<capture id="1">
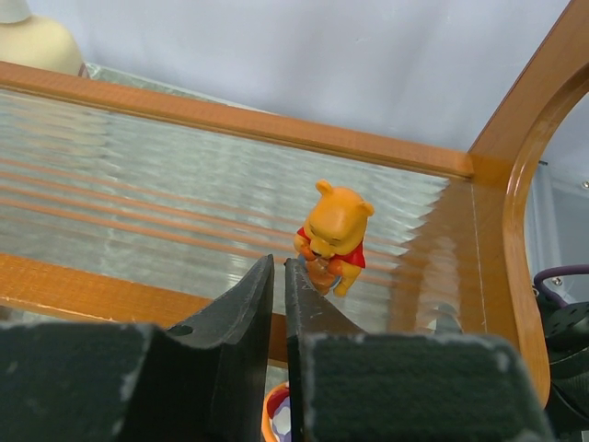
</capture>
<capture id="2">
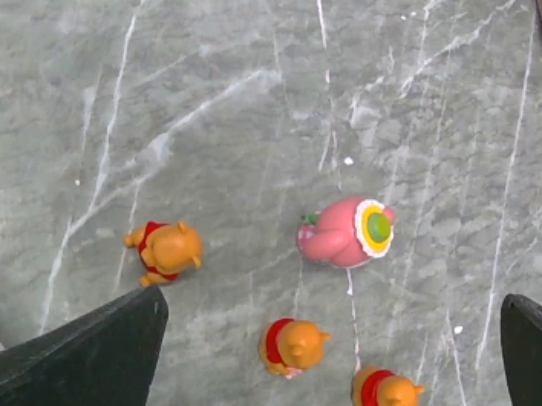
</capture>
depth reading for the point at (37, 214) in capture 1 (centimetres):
34.7
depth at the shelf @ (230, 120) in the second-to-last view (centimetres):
21.6
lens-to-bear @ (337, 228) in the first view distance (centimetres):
13.1
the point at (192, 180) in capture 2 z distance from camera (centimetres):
34.8
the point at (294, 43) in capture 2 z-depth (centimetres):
38.9
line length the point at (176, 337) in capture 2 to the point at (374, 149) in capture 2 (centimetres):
17.7
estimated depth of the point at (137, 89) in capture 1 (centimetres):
22.3
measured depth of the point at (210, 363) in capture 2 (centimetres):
33.5
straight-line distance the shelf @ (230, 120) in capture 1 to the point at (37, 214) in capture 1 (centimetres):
25.5
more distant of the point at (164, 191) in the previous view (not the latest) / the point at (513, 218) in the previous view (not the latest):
point at (164, 191) in the previous view (not the latest)
